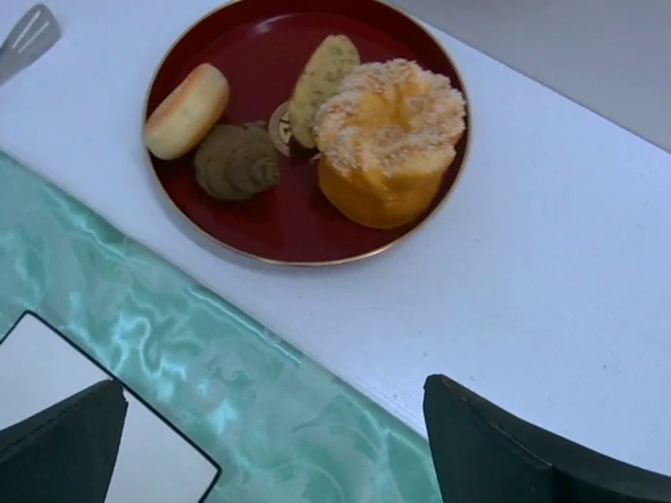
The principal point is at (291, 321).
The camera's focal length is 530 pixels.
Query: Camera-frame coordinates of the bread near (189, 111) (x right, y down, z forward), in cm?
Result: (-8.2, -17.0, 42.3)
